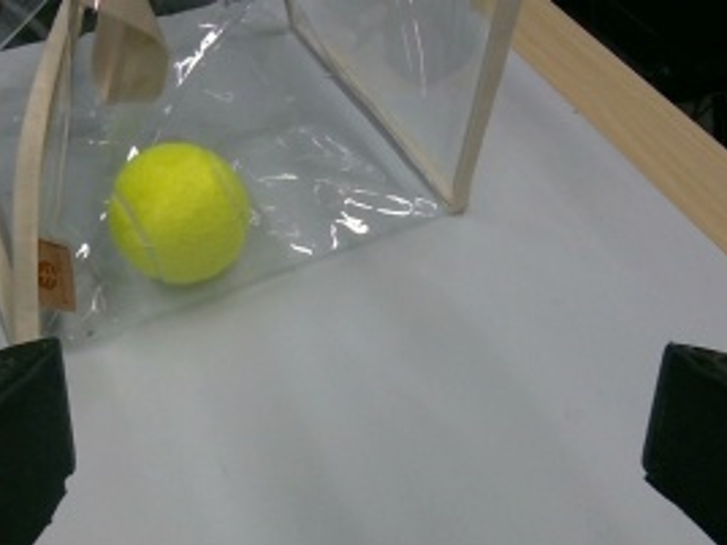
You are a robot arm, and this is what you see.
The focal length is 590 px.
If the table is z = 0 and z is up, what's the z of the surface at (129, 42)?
~9 cm
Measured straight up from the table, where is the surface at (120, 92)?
~6 cm
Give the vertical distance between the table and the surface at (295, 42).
~0 cm
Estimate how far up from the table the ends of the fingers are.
~15 cm
